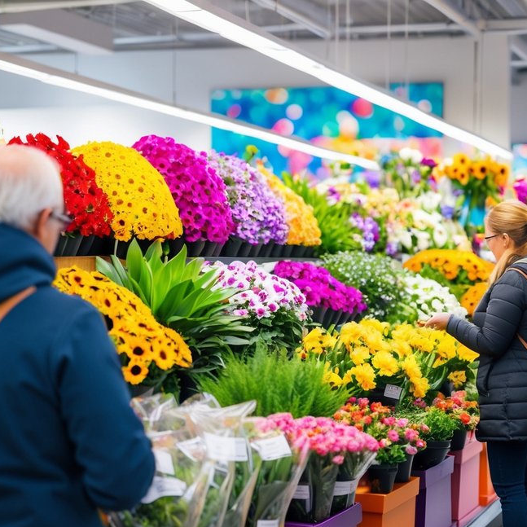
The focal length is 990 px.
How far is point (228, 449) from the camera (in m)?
2.564
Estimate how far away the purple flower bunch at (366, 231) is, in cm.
634.8
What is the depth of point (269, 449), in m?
2.822
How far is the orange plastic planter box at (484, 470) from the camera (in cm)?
560.5
